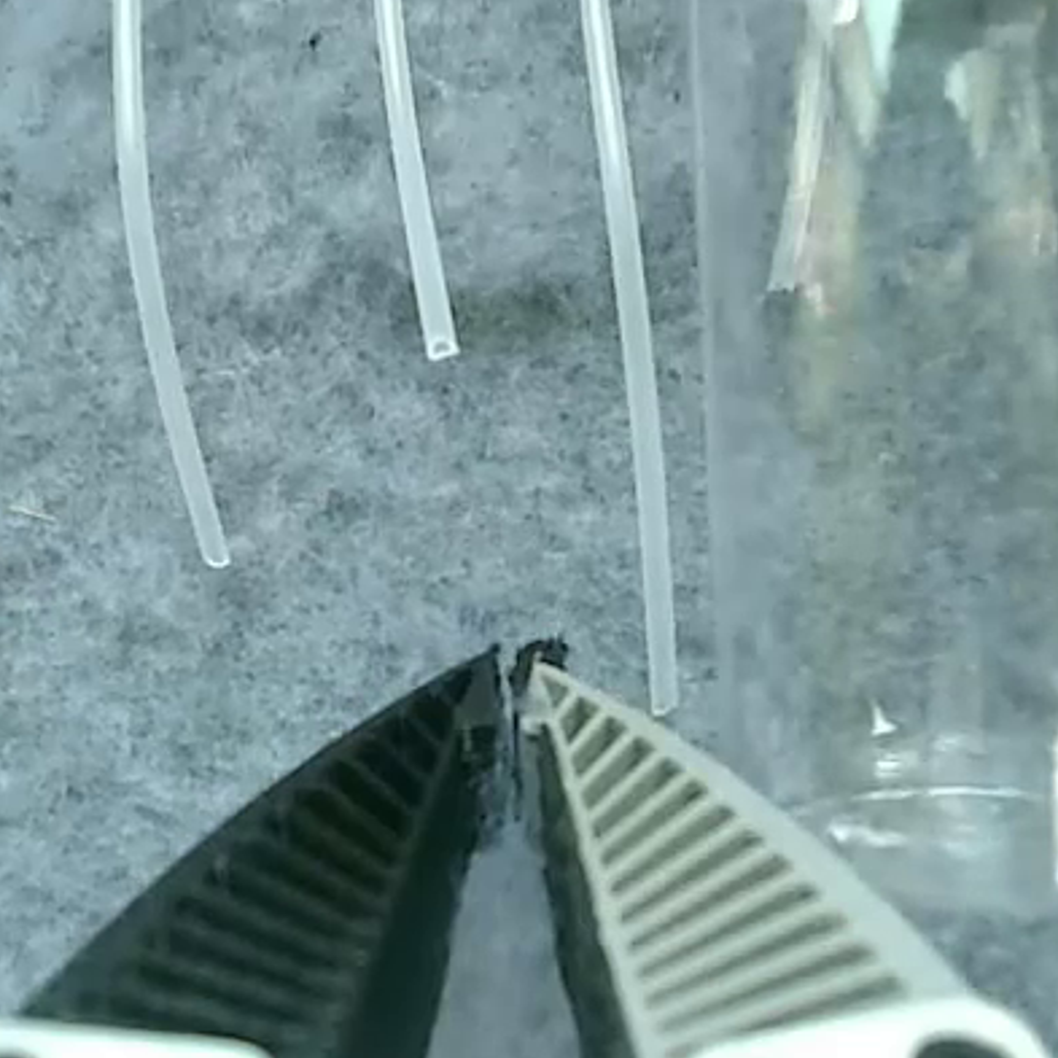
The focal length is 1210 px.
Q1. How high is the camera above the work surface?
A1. 5.2 in.

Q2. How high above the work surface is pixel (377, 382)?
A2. 0.0 in.

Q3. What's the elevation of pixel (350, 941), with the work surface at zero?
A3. 1.8 in.

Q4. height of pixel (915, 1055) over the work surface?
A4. 2.1 in.

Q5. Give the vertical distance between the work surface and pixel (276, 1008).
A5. 2.1 in.

